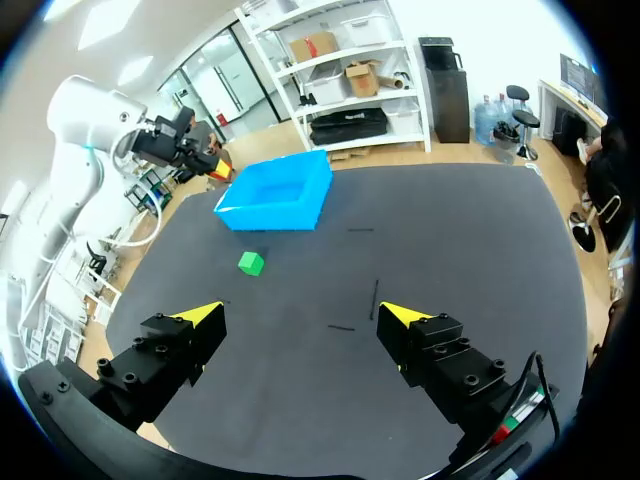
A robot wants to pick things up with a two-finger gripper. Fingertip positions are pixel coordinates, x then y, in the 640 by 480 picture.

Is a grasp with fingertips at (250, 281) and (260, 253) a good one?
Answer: Yes

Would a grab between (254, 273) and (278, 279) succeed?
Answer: No

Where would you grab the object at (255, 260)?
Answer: [[235, 271], [274, 263]]

